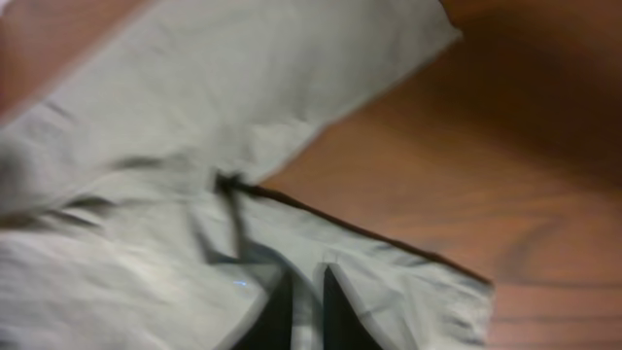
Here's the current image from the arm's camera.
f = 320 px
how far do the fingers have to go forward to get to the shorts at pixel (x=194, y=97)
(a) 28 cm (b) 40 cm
a

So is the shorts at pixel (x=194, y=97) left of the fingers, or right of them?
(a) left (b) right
a

